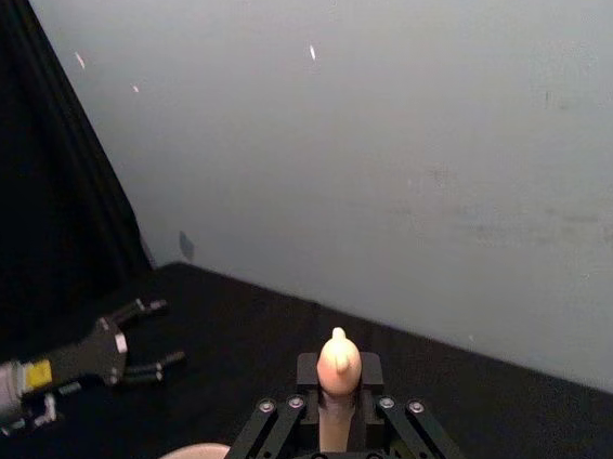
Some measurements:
1. How far is point (217, 108) from where the picture was taken? Report lengths in metres. Number only.
0.627
2. How far is point (90, 116) from where the picture was taken? Report lengths in metres. Number only.
0.945
3. How far is point (383, 227) from where the picture was taken? Report lengths in metres. Number only.
0.509
4. How far is point (456, 280) from where the picture was taken? Report lengths in metres. Number only.
0.470
5. How far is point (574, 336) from where the picture was taken? Report lengths in metres. Number only.
0.403
6. How far is point (556, 90) from where the picture was taken? Report lengths in metres. Number only.
0.322
7. What's the spatial distance between point (217, 108) and point (574, 336)? Report lengths in metres. Number only.
0.531
